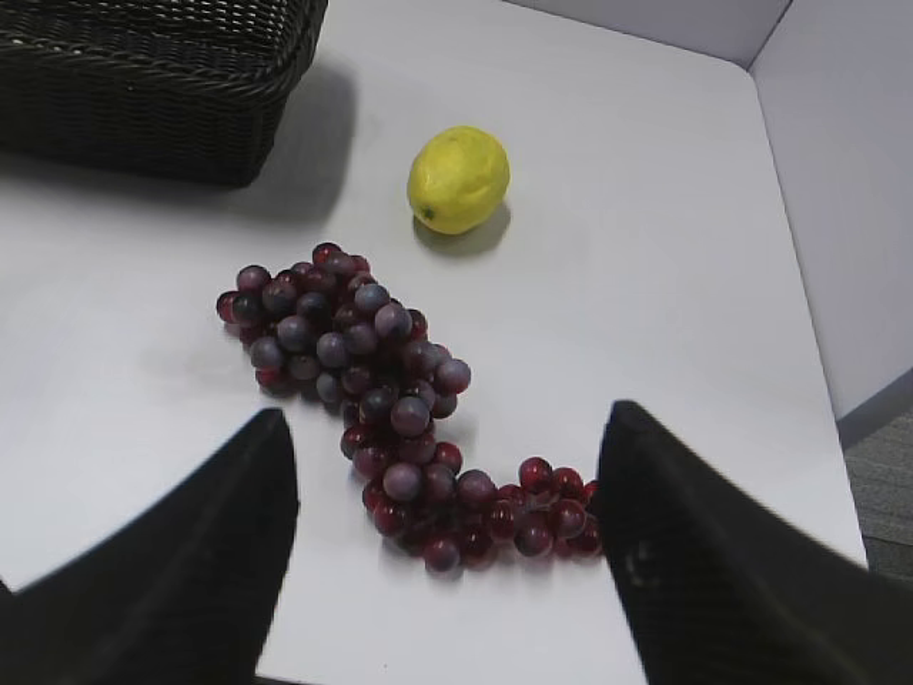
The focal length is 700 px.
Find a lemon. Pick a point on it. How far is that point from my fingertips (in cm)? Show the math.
Where the fingertips would meet: at (452, 463), depth ~ 12.1 cm
Lemon: at (457, 177), depth ~ 40.7 cm
Forward = object depth - fingertip depth = 40.7 - 12.1 = 28.6 cm
Right of the fingertips ~ 0.0 cm
Down from the fingertips ~ -10.6 cm
Total distance = sqrt(forward**2 + right**2 + down**2) = sqrt(28.6**2 + 0.0**2 + (-10.6)**2) = 30.5 cm
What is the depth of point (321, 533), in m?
0.323
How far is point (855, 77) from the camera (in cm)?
47.6
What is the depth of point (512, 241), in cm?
44.9
